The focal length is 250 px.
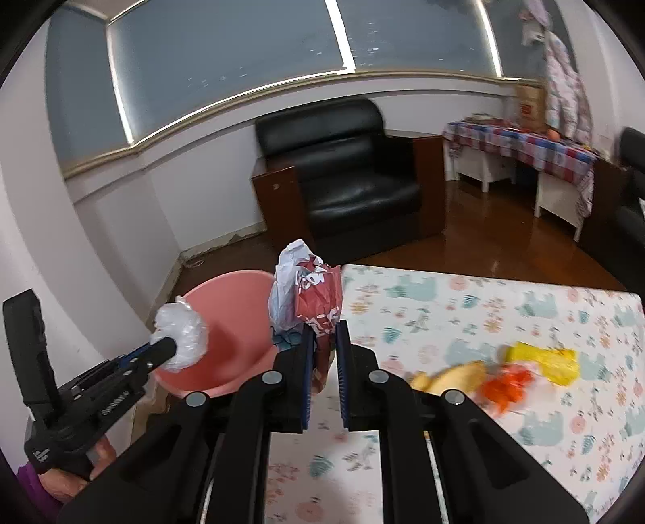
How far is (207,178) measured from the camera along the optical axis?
1526 mm

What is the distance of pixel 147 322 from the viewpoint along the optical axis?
1.104 m

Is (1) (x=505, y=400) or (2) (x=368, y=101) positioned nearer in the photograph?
(1) (x=505, y=400)

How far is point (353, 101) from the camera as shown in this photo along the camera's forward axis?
1.352 metres

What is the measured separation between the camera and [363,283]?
345 millimetres

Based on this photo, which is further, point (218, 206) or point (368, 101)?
point (218, 206)

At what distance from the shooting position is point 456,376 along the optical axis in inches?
7.65

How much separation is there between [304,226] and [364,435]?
94.1cm

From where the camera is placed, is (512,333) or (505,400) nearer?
(505,400)

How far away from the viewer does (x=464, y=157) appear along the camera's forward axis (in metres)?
1.682

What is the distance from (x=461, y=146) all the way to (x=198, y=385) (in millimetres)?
2225

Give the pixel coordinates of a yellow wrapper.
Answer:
(544, 363)

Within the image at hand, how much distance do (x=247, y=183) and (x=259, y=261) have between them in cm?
59.0

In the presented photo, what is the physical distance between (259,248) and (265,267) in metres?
0.262

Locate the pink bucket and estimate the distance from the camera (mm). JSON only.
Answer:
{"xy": [226, 323], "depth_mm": 416}

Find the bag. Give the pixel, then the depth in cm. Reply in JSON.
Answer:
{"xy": [182, 335], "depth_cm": 19.0}

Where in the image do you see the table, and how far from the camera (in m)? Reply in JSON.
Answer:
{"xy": [464, 315], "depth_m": 0.262}

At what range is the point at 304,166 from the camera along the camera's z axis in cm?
133.3

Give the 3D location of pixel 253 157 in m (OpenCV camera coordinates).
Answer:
(-0.478, -0.737, 1.536)

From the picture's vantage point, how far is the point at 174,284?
4.912 feet

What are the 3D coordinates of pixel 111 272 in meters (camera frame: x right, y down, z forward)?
(-1.057, 0.034, 0.898)
